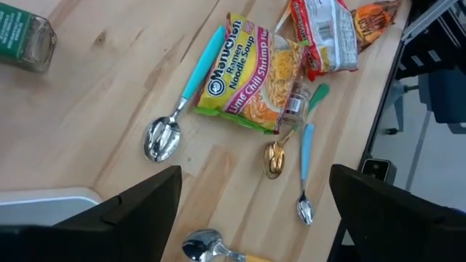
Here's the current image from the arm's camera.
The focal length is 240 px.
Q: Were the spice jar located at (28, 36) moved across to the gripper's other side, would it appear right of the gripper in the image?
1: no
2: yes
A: 2
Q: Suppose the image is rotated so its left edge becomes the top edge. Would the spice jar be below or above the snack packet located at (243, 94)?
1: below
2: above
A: 2
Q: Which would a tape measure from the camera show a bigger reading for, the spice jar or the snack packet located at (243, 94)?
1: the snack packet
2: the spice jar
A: 1
